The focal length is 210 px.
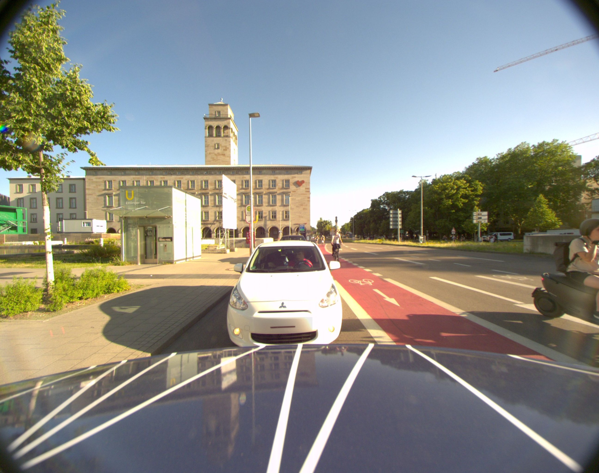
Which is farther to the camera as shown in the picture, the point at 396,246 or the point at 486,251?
the point at 396,246

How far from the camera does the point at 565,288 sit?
3.33 meters

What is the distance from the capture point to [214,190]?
182 feet

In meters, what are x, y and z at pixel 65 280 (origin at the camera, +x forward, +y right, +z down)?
(5.73, -6.42, 1.13)

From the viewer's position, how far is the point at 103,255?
13788 mm

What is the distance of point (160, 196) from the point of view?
36.9ft

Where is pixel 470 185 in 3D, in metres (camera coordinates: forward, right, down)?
(53.24, 43.03, -13.47)

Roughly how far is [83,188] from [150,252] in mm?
70485

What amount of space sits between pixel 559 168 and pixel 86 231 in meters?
112

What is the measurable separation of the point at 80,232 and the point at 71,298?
57.2 meters

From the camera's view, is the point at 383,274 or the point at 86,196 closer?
the point at 383,274

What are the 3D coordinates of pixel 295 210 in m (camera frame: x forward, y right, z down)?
(56.01, -1.31, -7.63)

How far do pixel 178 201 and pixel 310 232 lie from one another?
45.4 metres

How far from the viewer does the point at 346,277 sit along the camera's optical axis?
830cm

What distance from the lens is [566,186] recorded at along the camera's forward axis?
50.6 metres

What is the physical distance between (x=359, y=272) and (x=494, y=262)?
25.3 ft

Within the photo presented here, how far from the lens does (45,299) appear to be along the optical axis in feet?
15.9

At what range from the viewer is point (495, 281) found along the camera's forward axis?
6825 mm

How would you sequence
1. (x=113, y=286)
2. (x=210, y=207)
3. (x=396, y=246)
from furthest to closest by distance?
(x=210, y=207), (x=396, y=246), (x=113, y=286)

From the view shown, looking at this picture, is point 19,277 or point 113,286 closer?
point 113,286

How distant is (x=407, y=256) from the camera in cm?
1526

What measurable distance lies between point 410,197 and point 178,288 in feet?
258

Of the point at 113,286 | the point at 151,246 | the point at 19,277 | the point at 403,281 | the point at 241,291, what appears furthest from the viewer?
the point at 151,246
